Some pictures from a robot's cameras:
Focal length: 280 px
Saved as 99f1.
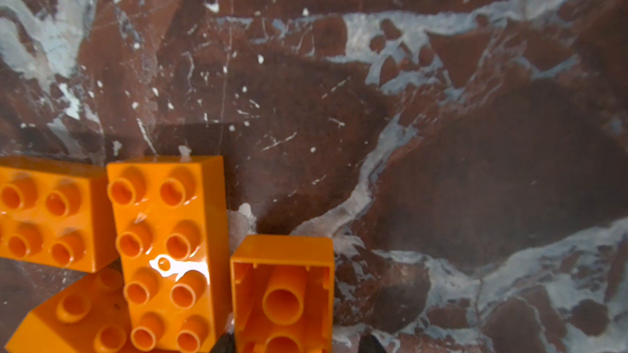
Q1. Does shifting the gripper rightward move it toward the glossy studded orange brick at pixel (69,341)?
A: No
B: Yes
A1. A

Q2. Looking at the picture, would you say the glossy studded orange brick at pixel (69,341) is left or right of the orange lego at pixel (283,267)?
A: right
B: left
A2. B

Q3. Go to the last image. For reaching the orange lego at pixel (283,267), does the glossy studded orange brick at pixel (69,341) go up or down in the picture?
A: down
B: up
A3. B

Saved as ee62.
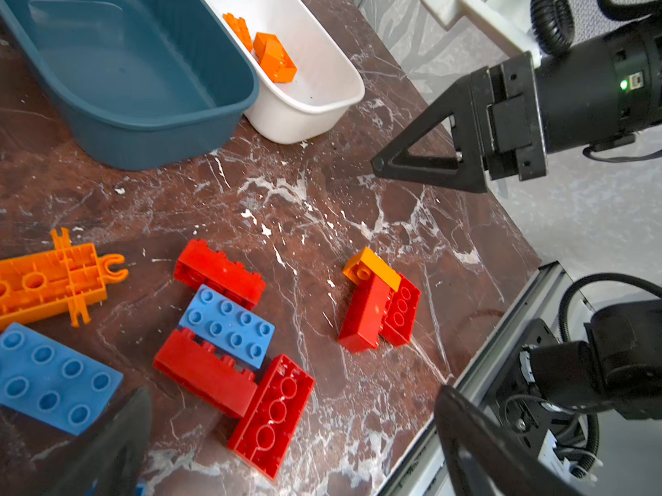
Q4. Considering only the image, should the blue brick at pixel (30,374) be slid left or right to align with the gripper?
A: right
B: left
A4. A

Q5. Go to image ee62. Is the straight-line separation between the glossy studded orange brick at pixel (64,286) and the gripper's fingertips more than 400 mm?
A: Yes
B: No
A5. B

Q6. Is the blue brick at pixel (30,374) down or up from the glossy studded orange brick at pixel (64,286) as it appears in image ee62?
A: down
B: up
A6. A

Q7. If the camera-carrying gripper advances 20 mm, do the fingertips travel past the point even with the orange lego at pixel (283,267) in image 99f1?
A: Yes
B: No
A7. A

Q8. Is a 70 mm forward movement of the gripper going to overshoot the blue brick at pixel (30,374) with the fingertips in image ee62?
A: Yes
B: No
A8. A

